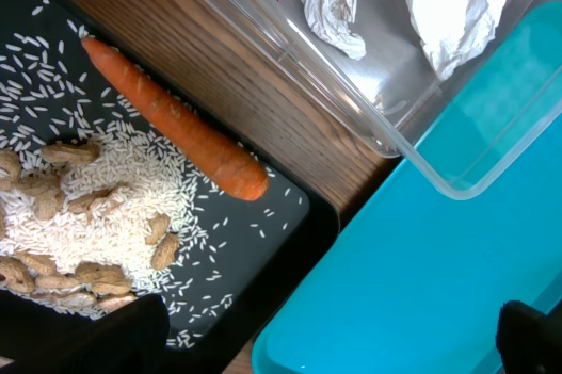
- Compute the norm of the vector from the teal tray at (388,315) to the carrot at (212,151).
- ~23.5 centimetres
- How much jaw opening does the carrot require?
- ~2.0 centimetres
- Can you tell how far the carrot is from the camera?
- ~21.1 centimetres
